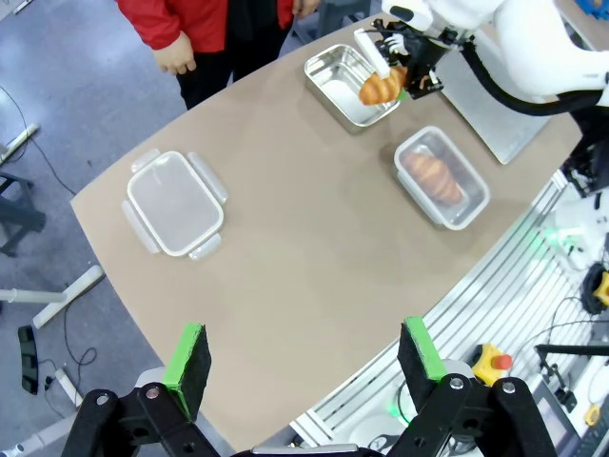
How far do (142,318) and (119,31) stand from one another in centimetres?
199.6

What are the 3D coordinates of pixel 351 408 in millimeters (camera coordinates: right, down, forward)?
(105, 390, 699)

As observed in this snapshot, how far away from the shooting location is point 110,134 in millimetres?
1551

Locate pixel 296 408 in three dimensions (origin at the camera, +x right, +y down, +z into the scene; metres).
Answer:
(-0.014, 0.311, 0.560)

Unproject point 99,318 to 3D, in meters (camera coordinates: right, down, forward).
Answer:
(-0.955, 0.395, 1.382)

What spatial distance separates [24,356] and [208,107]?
5.384 feet

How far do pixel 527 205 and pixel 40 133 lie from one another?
7.403 feet

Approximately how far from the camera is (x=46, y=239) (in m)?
1.422

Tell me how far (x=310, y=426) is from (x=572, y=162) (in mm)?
1753

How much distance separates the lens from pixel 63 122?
5.048 feet

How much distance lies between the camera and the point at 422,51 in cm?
41.3

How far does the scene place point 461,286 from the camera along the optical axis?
2.549 ft

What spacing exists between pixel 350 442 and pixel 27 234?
1.803 metres

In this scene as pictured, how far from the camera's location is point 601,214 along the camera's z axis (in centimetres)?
65.1

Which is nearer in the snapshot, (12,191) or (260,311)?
(260,311)

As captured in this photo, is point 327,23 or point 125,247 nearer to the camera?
point 125,247

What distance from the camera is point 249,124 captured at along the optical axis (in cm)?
65.2

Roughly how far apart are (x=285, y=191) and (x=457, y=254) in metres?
0.358

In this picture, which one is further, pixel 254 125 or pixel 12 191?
pixel 12 191

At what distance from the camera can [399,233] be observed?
638mm

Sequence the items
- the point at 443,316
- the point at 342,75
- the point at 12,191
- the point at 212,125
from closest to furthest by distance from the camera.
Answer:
the point at 212,125 → the point at 342,75 → the point at 443,316 → the point at 12,191

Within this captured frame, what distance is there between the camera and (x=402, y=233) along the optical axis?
0.639 metres

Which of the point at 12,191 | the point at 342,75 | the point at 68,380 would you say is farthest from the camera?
the point at 12,191
